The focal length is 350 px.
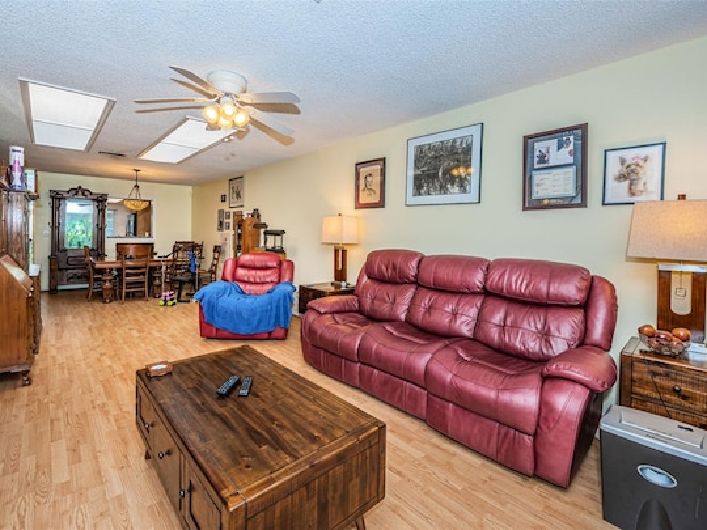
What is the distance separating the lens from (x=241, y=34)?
205 cm

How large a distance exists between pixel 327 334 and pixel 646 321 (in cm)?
221

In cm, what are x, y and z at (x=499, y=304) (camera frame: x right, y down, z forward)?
(105, 29, 264)

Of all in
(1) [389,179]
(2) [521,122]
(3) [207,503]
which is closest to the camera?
(3) [207,503]

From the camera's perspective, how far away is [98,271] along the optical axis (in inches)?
253

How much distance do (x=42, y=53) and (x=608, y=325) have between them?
400 cm

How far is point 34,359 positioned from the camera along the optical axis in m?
3.21

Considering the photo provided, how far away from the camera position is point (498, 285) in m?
2.66

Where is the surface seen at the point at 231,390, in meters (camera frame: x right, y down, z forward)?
(-0.63, 0.64, 1.79)

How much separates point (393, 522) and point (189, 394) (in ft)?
3.69

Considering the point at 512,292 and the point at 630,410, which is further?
the point at 512,292

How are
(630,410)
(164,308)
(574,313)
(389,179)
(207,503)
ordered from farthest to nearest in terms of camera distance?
1. (164,308)
2. (389,179)
3. (574,313)
4. (630,410)
5. (207,503)

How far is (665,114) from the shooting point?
2.31 metres

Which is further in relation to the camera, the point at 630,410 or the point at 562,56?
the point at 562,56

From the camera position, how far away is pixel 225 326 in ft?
13.0

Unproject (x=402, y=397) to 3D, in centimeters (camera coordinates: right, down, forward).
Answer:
(33, 92, 248)

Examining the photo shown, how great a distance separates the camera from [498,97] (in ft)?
9.97

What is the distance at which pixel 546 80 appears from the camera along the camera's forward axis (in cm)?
274

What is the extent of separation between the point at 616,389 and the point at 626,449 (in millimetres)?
1041

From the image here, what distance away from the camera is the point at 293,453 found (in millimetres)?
1294

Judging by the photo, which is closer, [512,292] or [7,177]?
[512,292]

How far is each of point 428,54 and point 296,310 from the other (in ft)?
12.5

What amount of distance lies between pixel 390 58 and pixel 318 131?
1.74m
